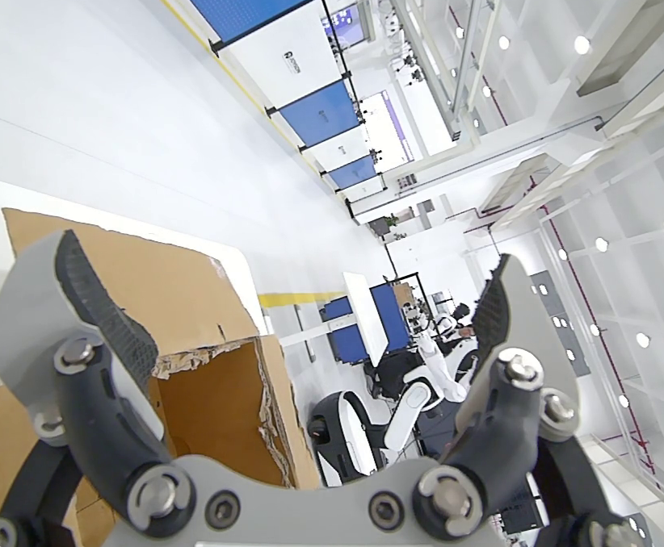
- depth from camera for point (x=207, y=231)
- Around 7.3 ft
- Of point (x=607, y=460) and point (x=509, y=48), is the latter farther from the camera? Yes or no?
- No
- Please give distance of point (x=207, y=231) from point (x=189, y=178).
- Around 1.1 ft
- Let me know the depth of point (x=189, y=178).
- Around 7.3 ft
